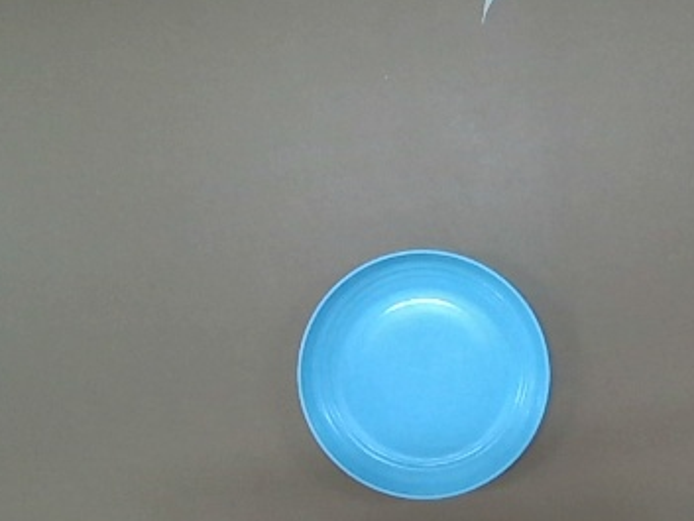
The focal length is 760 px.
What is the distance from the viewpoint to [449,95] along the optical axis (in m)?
0.61

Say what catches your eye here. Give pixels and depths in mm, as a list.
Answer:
- blue plate [423, 376]: 608 mm

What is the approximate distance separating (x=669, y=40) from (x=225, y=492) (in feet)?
1.68

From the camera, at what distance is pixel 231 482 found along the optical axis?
63.4cm

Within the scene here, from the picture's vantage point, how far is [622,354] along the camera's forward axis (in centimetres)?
59.3

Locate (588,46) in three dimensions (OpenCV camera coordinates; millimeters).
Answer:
(192, -170, 599)

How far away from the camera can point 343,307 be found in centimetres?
60.9

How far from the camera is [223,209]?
0.64 m

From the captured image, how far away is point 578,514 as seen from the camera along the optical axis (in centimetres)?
59.4

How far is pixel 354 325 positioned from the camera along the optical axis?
614 millimetres

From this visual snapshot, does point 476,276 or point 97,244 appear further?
point 97,244

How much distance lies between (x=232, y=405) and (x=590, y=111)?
1.229ft

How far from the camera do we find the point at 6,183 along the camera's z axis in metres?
0.66

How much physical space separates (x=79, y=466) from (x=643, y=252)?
0.49 meters

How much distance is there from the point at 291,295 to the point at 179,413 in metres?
0.13

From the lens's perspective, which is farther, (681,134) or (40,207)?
(40,207)

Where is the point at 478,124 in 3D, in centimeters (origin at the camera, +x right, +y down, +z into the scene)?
(10.6, -10.8, 61.0)
